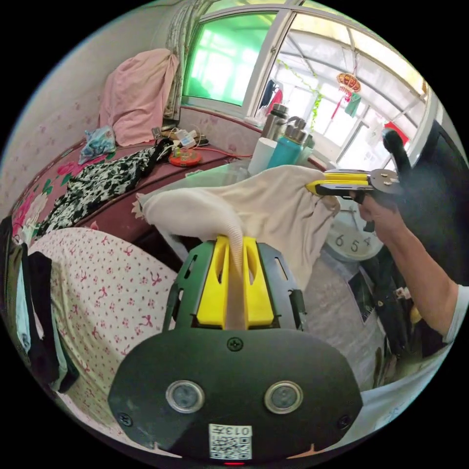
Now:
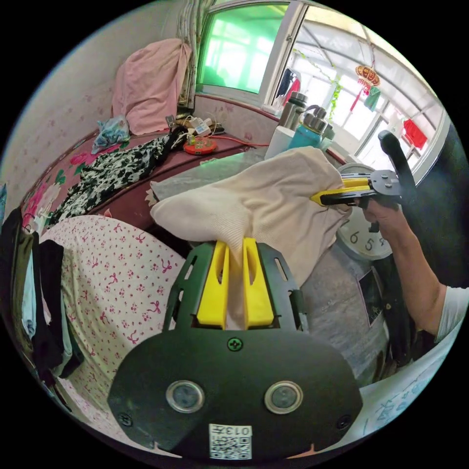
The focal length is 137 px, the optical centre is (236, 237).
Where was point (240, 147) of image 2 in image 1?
[224, 159]
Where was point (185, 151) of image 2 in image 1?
[170, 163]
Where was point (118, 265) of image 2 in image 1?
[107, 279]
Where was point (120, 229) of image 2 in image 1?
[107, 242]
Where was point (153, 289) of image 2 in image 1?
[144, 303]
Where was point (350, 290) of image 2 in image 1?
[340, 291]
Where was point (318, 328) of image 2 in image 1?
[313, 330]
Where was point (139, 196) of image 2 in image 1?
[125, 208]
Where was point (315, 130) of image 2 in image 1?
[296, 140]
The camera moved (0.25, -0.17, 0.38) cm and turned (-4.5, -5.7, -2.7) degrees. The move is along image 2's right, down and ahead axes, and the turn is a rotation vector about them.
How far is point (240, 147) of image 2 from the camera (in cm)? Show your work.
Match in image 1: (224, 159)
Lens distortion: too large to triangulate
Estimated depth: about 58.5 cm
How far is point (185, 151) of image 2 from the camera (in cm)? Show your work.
Match in image 1: (170, 163)
Lens distortion: too large to triangulate
Estimated depth: about 50.7 cm
